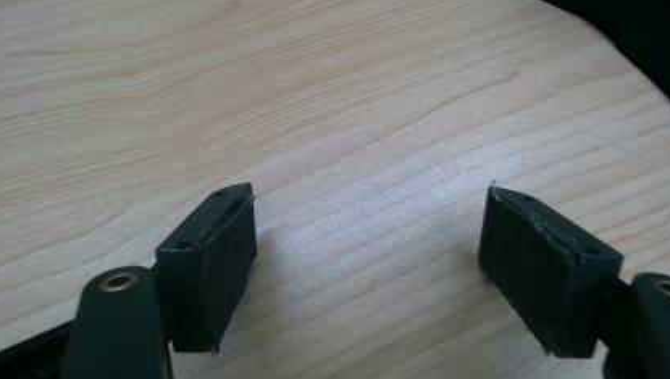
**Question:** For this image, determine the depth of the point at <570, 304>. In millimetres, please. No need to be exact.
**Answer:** Close to 63mm.

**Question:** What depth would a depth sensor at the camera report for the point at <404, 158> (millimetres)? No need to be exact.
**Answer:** The depth is 123mm.

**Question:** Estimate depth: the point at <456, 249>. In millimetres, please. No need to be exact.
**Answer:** Approximately 106mm.

